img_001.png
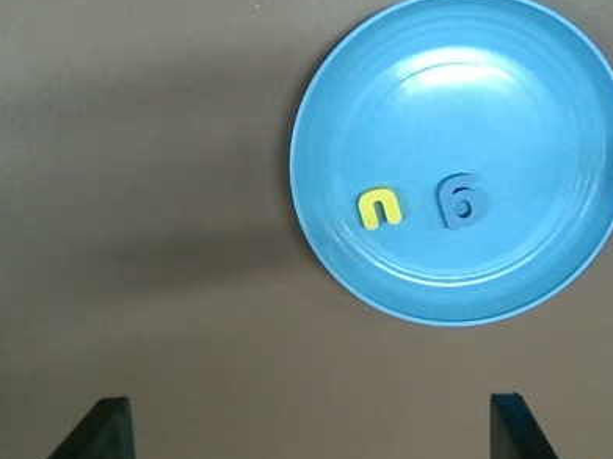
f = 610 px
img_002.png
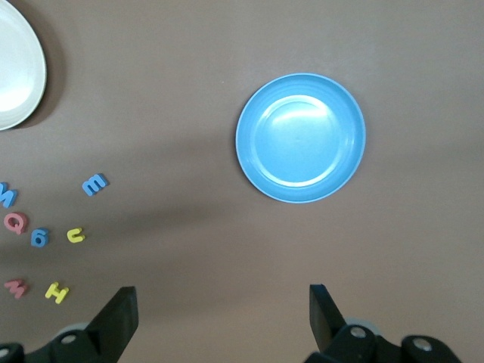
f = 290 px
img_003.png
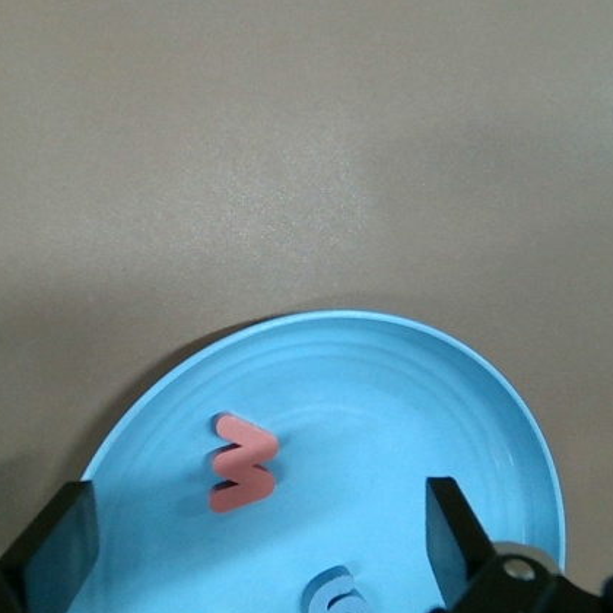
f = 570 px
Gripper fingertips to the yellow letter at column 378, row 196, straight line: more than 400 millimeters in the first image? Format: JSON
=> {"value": false}
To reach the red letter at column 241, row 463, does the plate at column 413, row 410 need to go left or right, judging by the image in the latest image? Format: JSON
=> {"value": "left"}
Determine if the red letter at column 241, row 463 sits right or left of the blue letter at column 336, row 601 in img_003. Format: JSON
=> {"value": "left"}
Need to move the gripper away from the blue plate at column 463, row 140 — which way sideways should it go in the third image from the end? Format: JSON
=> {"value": "left"}
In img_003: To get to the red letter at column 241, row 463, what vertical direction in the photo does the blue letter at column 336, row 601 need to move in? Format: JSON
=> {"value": "up"}
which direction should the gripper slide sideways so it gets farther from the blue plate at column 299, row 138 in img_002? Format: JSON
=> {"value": "left"}
